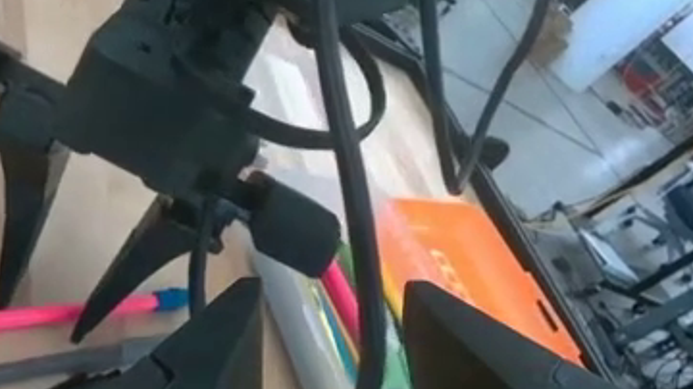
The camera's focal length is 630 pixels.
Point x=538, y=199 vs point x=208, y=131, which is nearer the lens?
That would be point x=208, y=131.
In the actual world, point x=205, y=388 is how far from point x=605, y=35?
Approximately 530.1 cm.
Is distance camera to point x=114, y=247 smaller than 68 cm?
yes
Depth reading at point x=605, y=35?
Depth: 486.1 cm.
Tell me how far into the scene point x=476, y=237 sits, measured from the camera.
Depth: 56.4 cm.
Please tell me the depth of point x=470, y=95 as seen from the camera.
429.8 cm, roughly.
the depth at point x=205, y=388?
I'd say 6.5 cm.
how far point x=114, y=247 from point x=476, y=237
Best guess: 34.3 cm.
